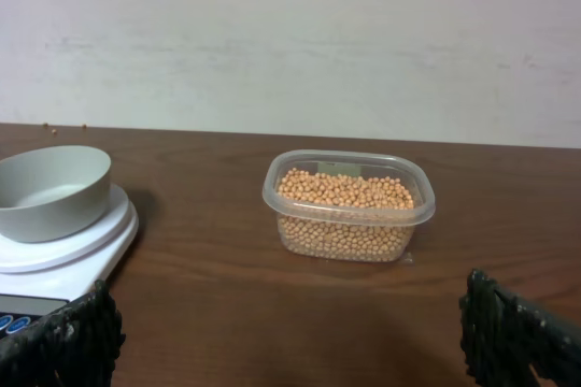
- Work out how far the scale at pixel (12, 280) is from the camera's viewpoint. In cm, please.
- 29 cm
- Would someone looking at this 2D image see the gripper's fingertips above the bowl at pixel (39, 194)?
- no
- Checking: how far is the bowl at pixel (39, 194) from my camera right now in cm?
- 36 cm
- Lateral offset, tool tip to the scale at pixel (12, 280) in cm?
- 23 cm left
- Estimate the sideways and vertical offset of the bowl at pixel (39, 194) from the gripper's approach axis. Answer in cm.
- 26 cm left, then 8 cm down
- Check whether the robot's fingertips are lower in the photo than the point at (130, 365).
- no
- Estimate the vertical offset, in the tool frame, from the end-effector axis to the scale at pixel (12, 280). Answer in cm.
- 12 cm down
